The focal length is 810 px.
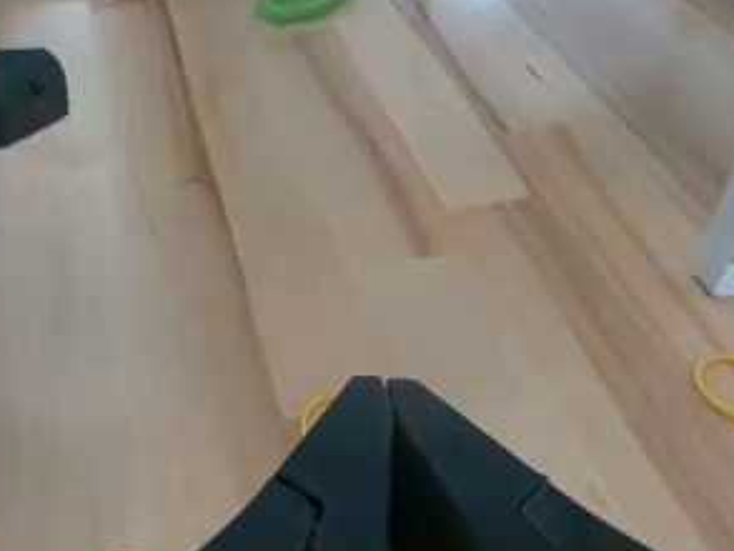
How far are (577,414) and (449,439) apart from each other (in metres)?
0.207

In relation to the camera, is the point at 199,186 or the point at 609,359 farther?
the point at 199,186

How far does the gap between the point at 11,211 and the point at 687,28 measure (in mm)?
397

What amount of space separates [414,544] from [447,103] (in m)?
0.360

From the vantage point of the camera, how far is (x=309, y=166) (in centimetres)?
37.5

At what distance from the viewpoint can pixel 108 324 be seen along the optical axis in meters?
0.299

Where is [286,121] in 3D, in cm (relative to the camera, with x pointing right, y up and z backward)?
(-4.0, 7.7, -40.2)

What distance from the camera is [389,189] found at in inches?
14.39

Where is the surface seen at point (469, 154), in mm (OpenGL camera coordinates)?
(48, 58, -390)

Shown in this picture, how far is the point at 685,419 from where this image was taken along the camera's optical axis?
0.281 m

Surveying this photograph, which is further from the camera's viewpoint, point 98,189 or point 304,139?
point 304,139

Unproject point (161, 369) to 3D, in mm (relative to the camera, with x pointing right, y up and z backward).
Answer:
(-73, -33, -284)

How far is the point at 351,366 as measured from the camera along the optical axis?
0.290m

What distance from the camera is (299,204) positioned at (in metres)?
0.355

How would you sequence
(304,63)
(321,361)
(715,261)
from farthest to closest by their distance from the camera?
1. (304,63)
2. (715,261)
3. (321,361)

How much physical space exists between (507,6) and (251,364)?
321 millimetres

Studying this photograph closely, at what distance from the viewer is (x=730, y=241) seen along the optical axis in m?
0.310

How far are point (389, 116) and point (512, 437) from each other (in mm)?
196

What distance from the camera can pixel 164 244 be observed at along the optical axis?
331 millimetres

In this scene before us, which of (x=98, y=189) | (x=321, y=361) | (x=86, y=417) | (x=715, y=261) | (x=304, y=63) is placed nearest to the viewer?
(x=86, y=417)

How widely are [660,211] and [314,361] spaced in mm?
175

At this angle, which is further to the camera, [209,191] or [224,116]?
[224,116]

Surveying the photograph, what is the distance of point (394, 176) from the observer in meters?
0.374
